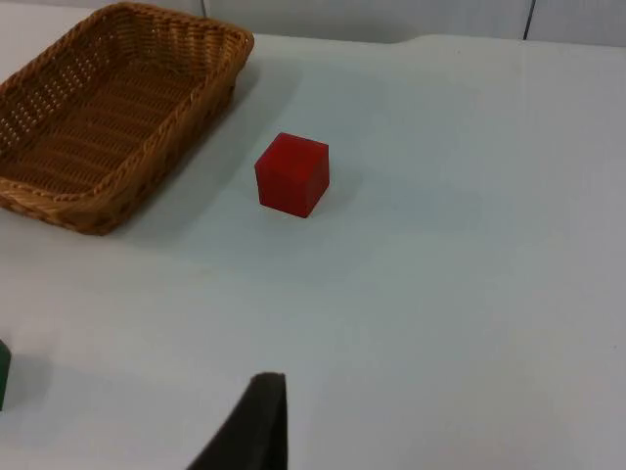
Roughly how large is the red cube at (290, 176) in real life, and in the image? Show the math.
Actual span ~ 6.7 cm
Edge pixels: (282, 210), (301, 137)
Span in pixels = sqrt((301 - 282)**2 + (210 - 137)**2) = 75 px
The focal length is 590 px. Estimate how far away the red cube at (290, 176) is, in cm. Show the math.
Depth = focal length * actual span / span in pixels = 590 * 6.7 / 75 = 52.7 cm
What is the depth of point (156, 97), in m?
0.645
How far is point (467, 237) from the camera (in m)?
0.511
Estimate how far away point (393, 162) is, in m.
0.579
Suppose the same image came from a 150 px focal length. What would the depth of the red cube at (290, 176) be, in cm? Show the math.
Depth = focal length * actual span / span in pixels = 150 * 6.7 / 75 = 13.4 cm
